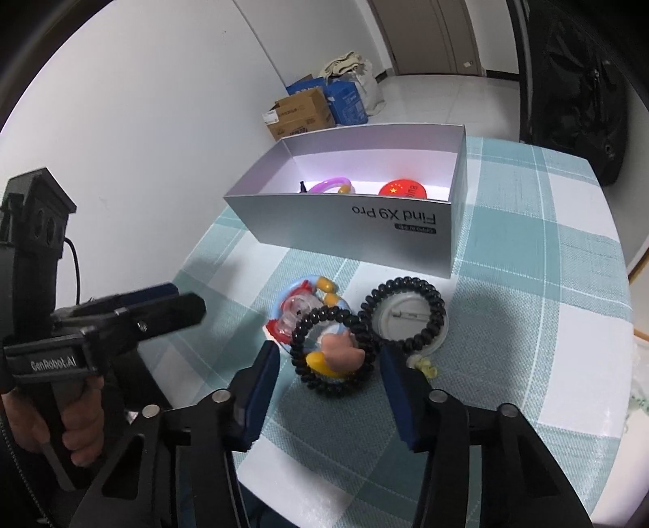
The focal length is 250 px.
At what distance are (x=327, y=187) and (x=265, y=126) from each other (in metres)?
1.078

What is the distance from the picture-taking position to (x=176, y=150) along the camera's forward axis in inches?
29.30

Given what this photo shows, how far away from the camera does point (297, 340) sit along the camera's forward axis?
14.0 cm

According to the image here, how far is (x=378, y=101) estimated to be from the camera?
49.87 inches

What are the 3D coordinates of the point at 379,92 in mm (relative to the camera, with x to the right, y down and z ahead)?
(306, -1204, 1236)

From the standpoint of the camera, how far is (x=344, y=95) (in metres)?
1.012

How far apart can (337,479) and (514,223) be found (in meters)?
0.206

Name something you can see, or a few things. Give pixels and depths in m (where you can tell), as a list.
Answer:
- purple ring (327,185)
- open grey box (357,219): 0.142 m
- grey round badge (408,315): 0.143 m
- red badge (404,189): 0.197 m

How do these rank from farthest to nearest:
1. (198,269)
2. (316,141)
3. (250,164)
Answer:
(250,164)
(198,269)
(316,141)

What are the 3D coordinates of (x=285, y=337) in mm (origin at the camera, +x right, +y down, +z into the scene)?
(-27, 33, 146)

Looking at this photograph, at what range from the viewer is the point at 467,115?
0.984 metres

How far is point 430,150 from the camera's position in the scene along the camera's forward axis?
16.9 centimetres

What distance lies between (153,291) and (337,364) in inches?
6.35

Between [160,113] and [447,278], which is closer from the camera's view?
[447,278]

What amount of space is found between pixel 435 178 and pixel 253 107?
1.140 m

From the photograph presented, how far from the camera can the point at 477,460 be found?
0.278 ft

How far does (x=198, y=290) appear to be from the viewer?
0.773 feet

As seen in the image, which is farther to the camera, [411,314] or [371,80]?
[371,80]
